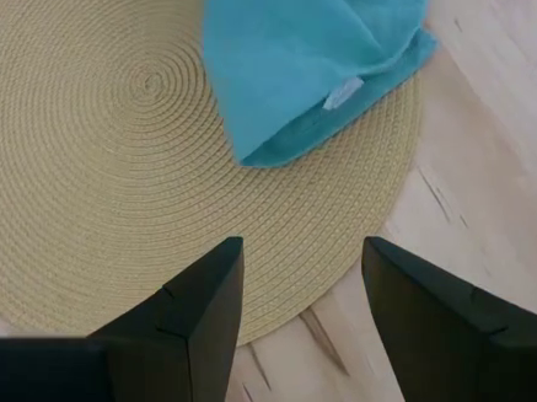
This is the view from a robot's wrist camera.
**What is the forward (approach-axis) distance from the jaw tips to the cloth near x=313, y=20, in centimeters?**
16.6 cm

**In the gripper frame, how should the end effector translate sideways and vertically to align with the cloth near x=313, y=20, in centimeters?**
1.9 cm right, then 6.4 cm up

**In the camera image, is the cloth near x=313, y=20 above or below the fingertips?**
above

